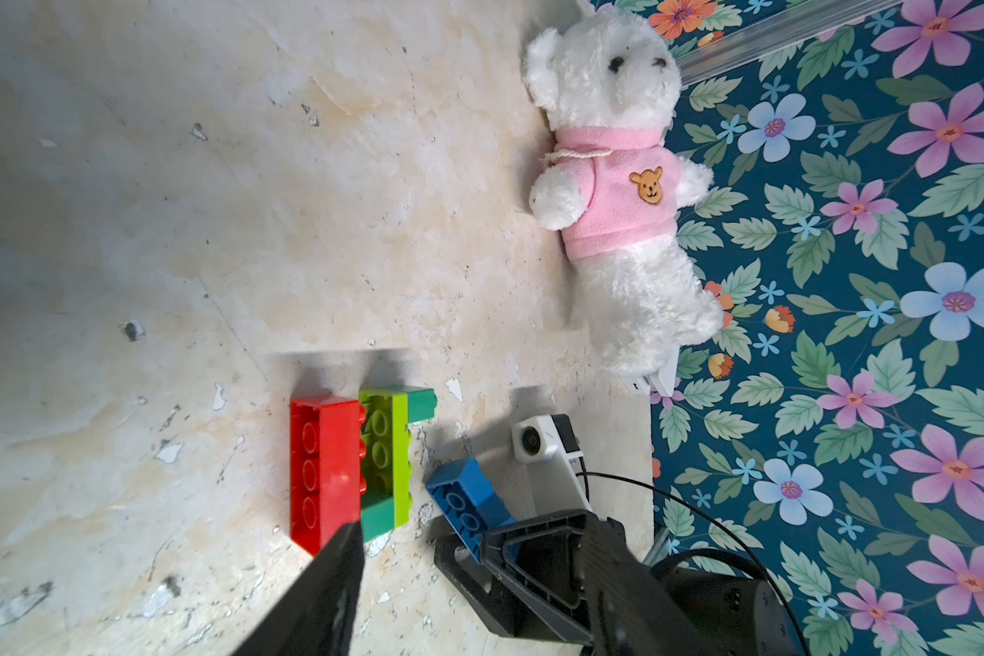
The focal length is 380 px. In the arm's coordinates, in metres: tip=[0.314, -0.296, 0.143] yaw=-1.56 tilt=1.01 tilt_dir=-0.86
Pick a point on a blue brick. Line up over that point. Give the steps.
Blue brick: pixel (459, 486)
Spot straight below the gripper: (267, 462)
Error right in the image ≈ 0.109 m
Error up in the image ≈ -0.029 m
Image right, in the arm's axes = (cos(yaw), sin(yaw)) = (cos(-1.56), sin(-1.56)) = (0.011, -1.000)
Image up, in the arm's axes = (-sin(yaw), cos(yaw)) = (1.000, 0.011)
Move = error right · image right + error up · image up = 0.109 · (0.011, -1.000) + (-0.029) · (1.000, 0.011) = (-0.028, -0.109) m
New position = tip + move = (0.314, -0.296) + (-0.028, -0.109) = (0.286, -0.405) m
Length of the move = √((-0.028)² + (-0.109)²) = 0.113 m
Lined up to begin with (within 0.02 m)? 0.113 ≥ 0.02, so no
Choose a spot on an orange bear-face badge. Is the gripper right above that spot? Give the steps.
Orange bear-face badge: pixel (647, 180)
Spot straight below the gripper: (267, 462)
Error right in the image ≈ 0.274 m
Error up in the image ≈ 0.200 m
Image right, in the arm's axes = (cos(yaw), sin(yaw)) = (cos(-1.56), sin(-1.56)) = (0.011, -1.000)
Image up, in the arm's axes = (-sin(yaw), cos(yaw)) = (1.000, 0.011)
Move = error right · image right + error up · image up = 0.274 · (0.011, -1.000) + 0.200 · (1.000, 0.011) = (0.203, -0.272) m
New position = tip + move = (0.314, -0.296) + (0.203, -0.272) = (0.517, -0.568) m
Length of the move = √(0.203² + (-0.272)²) = 0.339 m
Lined up (within 0.02 m)? 0.339 ≥ 0.02, so no
